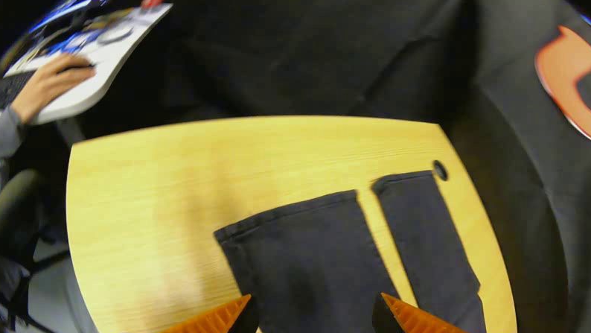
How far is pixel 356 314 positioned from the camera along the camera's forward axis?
20.8 centimetres

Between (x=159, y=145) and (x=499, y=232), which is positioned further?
(x=499, y=232)

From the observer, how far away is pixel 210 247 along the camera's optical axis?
0.211m

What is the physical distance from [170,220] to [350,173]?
0.793 feet

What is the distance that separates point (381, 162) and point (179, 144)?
299mm

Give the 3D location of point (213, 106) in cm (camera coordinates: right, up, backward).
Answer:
(-27.0, 22.9, -73.3)

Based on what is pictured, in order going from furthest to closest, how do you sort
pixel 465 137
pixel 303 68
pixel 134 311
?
pixel 303 68
pixel 465 137
pixel 134 311

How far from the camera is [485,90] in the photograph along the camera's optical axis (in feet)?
1.363

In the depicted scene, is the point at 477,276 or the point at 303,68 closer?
the point at 477,276

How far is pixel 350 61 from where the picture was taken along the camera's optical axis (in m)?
0.660

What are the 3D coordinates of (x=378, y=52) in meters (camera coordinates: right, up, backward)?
(0.238, 0.416, -0.635)

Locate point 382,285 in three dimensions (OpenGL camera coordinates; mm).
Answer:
(105, -162, -240)

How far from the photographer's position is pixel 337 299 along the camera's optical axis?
21.4cm

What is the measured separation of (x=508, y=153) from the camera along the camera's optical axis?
14.88 inches

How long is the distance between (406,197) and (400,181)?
0.100 ft

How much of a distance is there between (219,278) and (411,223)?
0.892ft

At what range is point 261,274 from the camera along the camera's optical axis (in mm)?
208

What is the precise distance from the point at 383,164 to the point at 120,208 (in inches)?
14.66

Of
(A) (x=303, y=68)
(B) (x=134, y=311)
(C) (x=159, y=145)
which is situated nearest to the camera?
(B) (x=134, y=311)

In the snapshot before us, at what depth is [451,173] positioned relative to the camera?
0.443m

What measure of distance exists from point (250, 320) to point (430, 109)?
2.279ft

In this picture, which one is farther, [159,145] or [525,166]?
[525,166]

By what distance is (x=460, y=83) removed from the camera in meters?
0.480
